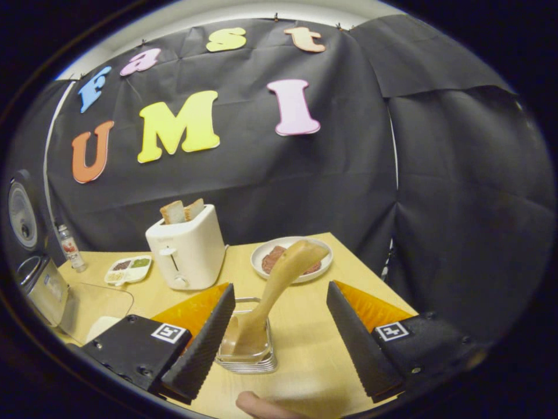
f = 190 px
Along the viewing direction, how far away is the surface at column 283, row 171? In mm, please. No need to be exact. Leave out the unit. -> 660
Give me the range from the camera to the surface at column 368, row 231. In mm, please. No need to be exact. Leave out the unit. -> 768
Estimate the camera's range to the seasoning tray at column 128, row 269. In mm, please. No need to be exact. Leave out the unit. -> 396
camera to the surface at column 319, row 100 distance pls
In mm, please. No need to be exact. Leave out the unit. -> 617
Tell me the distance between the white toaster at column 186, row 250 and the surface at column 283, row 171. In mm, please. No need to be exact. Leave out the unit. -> 458
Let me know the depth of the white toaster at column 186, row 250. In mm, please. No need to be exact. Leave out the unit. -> 323
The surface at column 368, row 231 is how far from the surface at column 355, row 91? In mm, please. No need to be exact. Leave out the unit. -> 730
